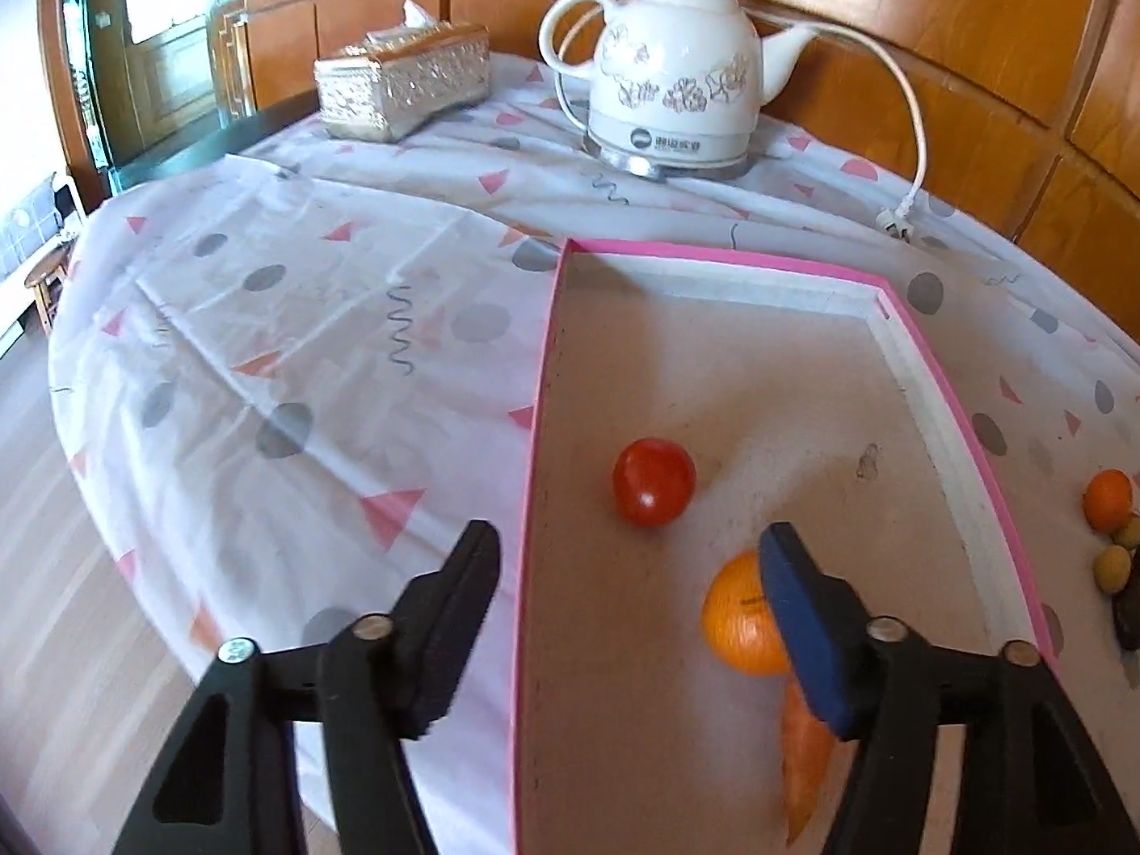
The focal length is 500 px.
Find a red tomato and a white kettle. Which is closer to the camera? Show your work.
Red tomato: pixel (654, 482), depth: about 16.3 cm
White kettle: pixel (673, 69), depth: about 31.1 cm
Depths: 16.3 < 31.1
Closer: red tomato
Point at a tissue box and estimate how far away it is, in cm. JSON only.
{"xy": [402, 77], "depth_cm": 36.3}
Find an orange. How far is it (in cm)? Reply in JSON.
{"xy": [742, 623], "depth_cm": 12.7}
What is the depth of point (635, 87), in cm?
32.8
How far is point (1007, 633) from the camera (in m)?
0.14
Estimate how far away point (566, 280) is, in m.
0.25
